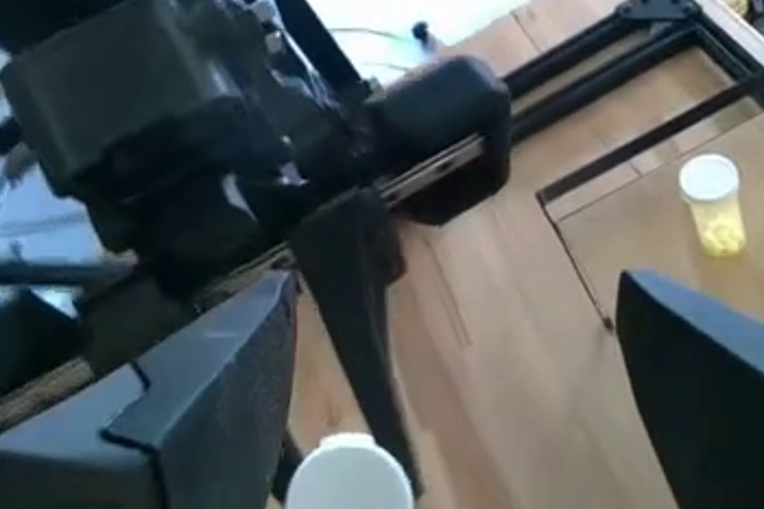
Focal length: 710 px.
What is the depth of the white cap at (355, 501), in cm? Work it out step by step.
Real size ~ 2.6 cm
Opposite edges: (287, 501), (413, 501)
Size in the image = 413 - 287 = 126 px
Distance = focal length * real size / size in the image = 710 * 2.6 / 126 = 14.7 cm
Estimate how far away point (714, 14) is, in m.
0.650
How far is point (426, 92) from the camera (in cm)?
21.4
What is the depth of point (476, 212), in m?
0.660
